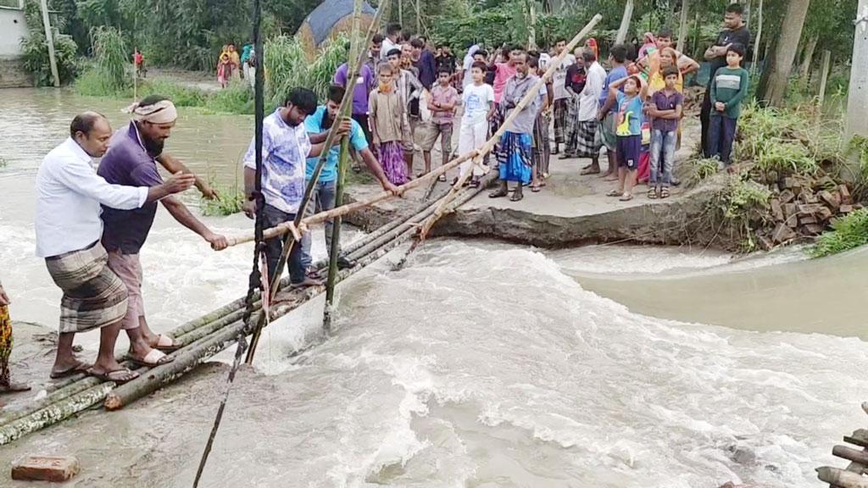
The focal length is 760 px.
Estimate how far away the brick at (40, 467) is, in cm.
335.7
